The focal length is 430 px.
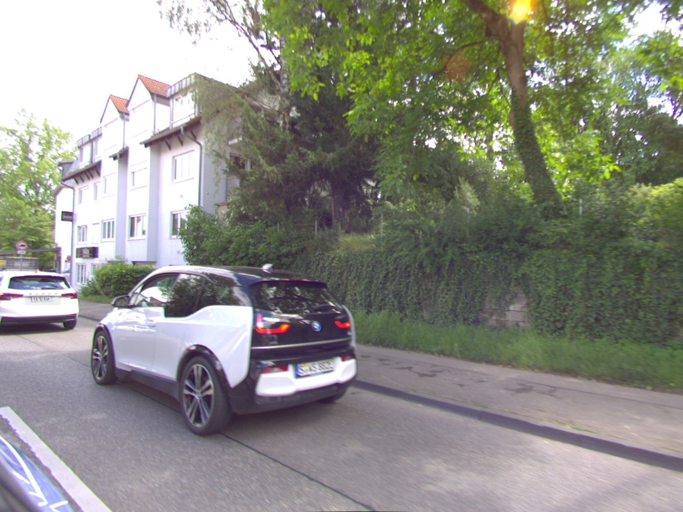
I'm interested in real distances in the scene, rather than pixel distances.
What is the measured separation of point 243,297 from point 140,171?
16.0 metres

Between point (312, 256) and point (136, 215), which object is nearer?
point (312, 256)

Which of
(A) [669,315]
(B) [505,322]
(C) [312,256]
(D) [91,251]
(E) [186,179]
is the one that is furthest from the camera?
(D) [91,251]

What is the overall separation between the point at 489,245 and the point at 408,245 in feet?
6.91

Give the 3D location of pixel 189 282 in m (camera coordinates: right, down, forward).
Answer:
(-5.65, 0.97, 16.21)

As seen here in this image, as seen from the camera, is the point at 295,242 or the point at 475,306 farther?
the point at 295,242

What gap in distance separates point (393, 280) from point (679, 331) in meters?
5.71

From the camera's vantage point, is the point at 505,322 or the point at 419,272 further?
the point at 419,272

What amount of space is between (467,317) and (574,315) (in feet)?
7.12

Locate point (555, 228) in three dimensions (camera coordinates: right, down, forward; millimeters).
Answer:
(4199, -537, 8161)

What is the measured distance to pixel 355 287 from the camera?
14162 millimetres

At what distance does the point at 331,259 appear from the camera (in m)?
11.9

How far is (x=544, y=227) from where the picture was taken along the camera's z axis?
843 centimetres

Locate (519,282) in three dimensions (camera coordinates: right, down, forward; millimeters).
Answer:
(3643, 530, 8549)

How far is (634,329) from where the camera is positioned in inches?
279

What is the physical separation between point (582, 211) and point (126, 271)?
666 inches

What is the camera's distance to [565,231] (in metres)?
8.15

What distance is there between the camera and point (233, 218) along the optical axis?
15375mm

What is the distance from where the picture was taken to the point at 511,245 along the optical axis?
8.73 metres

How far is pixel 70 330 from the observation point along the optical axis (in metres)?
10.3

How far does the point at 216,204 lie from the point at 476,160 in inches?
467

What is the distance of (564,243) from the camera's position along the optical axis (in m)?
8.06

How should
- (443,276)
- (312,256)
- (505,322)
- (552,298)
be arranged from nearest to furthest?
(552,298) → (505,322) → (443,276) → (312,256)
